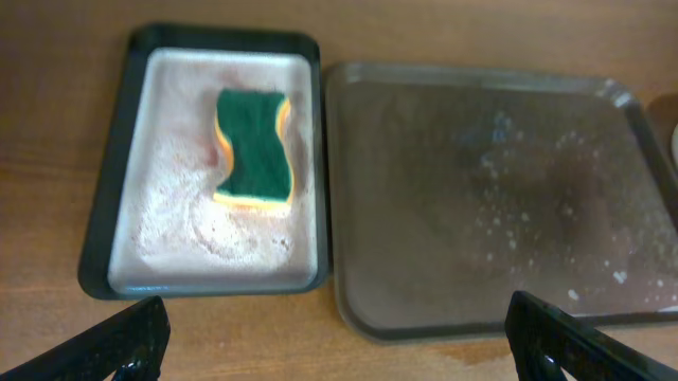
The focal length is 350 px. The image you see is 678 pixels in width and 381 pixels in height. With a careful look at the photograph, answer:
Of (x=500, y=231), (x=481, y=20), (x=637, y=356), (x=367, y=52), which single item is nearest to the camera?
(x=637, y=356)

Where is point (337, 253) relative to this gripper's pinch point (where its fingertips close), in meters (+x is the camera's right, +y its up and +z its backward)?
(-0.001, -0.023, -0.221)

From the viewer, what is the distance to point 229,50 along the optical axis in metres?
0.38

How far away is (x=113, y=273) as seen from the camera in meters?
0.28

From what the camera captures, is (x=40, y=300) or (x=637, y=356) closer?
(x=637, y=356)

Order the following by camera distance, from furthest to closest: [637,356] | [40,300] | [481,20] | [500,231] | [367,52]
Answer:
[481,20] > [367,52] > [500,231] > [40,300] > [637,356]

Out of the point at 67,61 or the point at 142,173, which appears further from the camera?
the point at 67,61

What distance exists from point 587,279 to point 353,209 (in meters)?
0.25

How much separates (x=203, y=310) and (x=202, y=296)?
0.01m

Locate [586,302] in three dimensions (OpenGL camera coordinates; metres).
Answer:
(0.245, -0.110, -0.338)

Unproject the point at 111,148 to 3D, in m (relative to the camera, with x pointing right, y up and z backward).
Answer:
(-0.207, 0.039, -0.311)

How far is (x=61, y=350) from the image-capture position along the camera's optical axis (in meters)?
0.06

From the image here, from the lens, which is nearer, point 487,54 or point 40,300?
point 40,300

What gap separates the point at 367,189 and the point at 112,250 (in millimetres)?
233

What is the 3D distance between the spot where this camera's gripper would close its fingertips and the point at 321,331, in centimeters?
21.6

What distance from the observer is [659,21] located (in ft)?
1.77

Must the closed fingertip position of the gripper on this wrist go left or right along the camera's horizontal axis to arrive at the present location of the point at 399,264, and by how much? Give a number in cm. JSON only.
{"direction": "right", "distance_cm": 5.8}

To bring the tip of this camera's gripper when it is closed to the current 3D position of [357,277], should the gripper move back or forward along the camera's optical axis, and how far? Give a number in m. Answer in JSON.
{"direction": "forward", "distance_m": 0.219}

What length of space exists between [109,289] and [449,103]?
15.33 inches

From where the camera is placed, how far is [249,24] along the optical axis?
41.2 cm

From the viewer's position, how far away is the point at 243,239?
308mm

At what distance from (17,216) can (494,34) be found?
57.4 cm

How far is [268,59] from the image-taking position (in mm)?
382

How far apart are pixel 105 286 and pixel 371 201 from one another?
24.0cm

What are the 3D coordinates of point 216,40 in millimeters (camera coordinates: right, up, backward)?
(-132, 163, -369)

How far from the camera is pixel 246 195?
0.29 metres

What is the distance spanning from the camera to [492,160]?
0.39 metres
